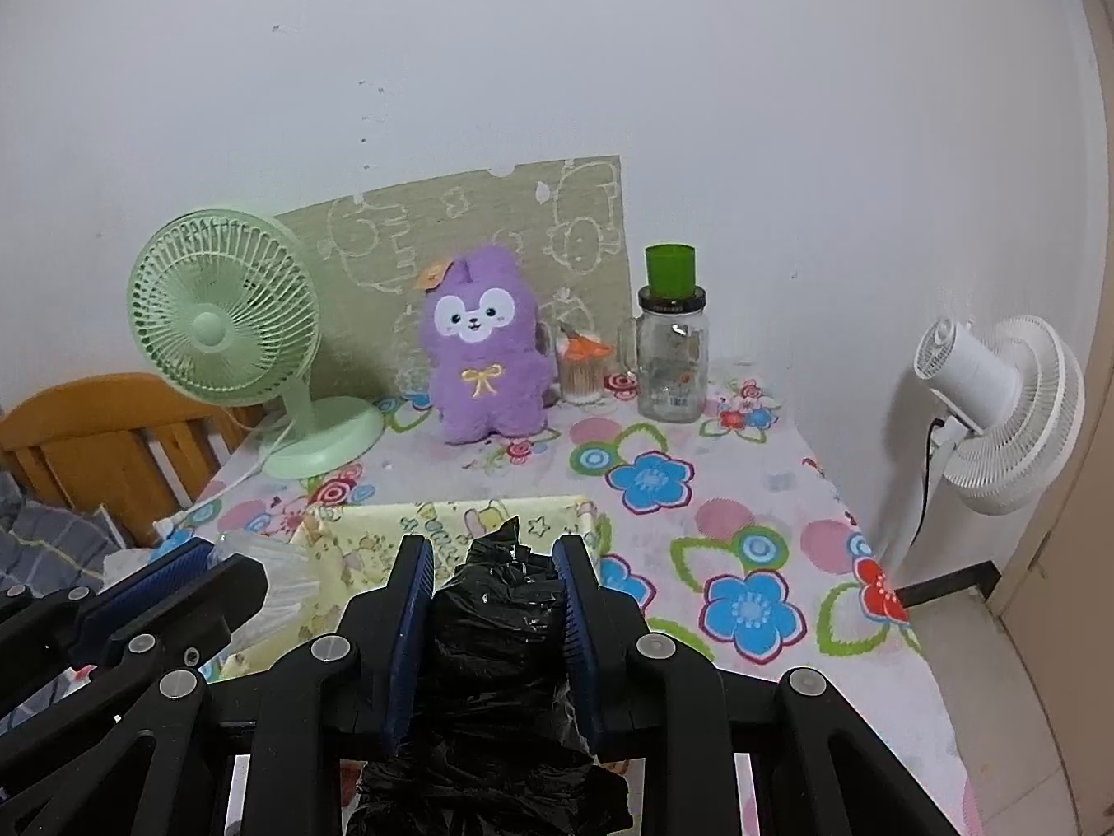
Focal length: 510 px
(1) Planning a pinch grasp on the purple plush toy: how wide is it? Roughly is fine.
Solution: 5 in.
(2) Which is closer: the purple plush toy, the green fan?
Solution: The green fan.
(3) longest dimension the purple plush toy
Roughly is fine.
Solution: 9 in.
